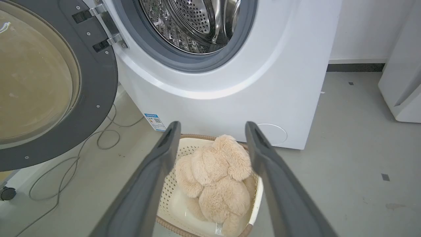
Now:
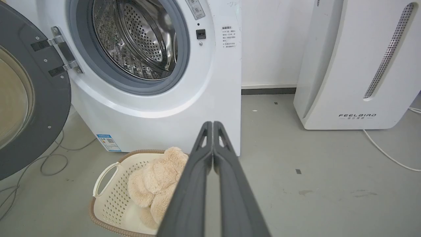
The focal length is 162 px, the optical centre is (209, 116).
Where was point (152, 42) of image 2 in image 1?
[199, 10]
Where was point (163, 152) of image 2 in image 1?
[213, 139]
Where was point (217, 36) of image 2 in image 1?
out of view
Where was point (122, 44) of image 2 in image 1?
[167, 15]
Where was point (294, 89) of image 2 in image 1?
[380, 65]
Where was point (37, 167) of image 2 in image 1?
[95, 141]
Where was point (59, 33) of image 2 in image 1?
[100, 1]
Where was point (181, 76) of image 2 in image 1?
[240, 47]
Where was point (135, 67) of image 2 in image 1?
[181, 41]
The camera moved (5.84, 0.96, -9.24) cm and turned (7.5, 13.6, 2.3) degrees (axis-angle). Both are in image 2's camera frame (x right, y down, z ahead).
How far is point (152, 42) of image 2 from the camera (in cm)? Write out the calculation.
Same point in image 1: (199, 10)
Lens distortion: small
Corrected for the turn = (199, 10) rotated by (-7.5, -13.6, -2.3) degrees = (157, 35)
Disparity in y = 35 − 42 = -7 px, too small to triangulate
Depth ≈ 78.8 cm
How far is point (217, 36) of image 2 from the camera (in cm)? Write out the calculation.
Same point in image 1: out of view, so can't triangulate
Depth ≈ 37.6 cm
